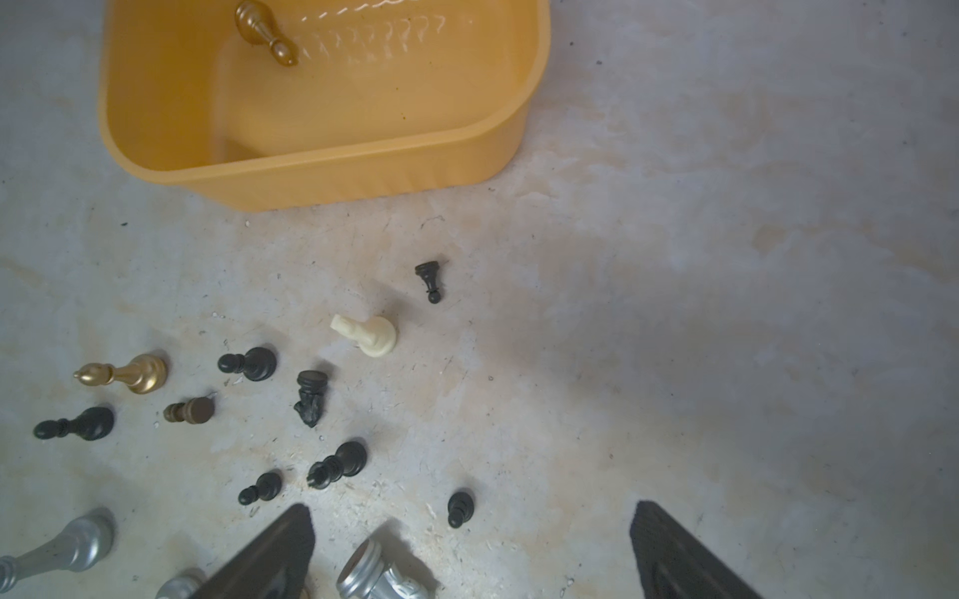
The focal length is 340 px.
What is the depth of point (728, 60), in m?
0.215
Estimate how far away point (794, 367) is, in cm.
18.9
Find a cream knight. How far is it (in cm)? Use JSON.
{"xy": [370, 335], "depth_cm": 18.7}
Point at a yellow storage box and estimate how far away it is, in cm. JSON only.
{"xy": [338, 175], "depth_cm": 18.7}
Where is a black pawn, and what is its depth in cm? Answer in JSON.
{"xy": [460, 507], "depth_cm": 19.1}
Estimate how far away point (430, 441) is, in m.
0.207
